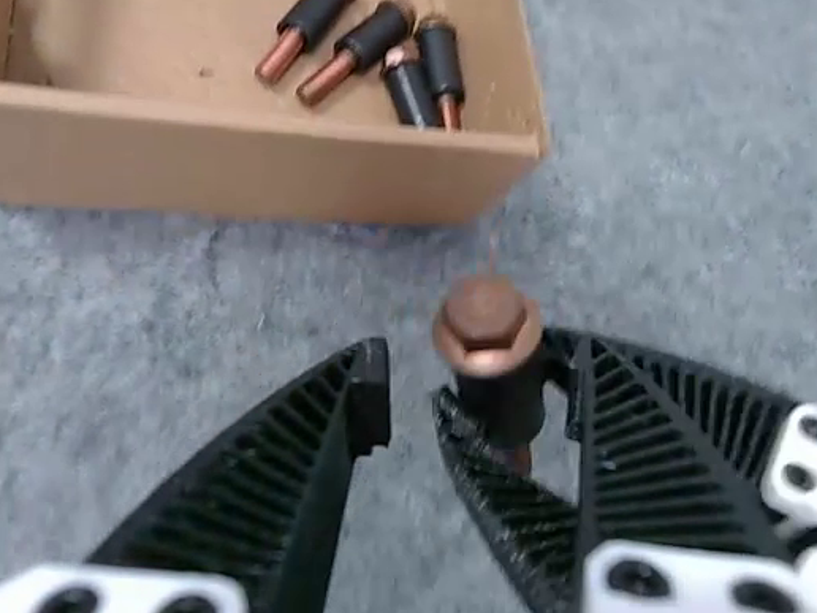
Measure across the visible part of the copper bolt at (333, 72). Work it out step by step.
Real span: about 3.2 cm
Edge pixels: (301, 102), (354, 54)
Span in pixels = sqrt((354 - 301)^2 + (102 - 54)^2) = 72 px
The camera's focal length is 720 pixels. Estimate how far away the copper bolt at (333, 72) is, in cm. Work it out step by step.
Depth = focal length * real span / span in pixels = 720 * 3.2 / 72 = 32.0 cm
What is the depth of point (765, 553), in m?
0.080
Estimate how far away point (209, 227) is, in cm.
27.8
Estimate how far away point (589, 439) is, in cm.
10.2
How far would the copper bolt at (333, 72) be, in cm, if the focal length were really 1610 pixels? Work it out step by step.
Depth = focal length * real span / span in pixels = 1610 * 3.2 / 72 = 71.6 cm
